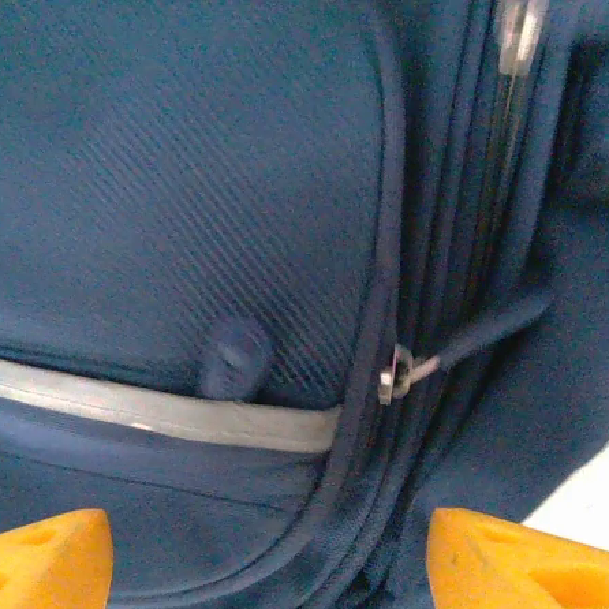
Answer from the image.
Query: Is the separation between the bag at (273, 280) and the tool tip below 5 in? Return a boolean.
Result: true
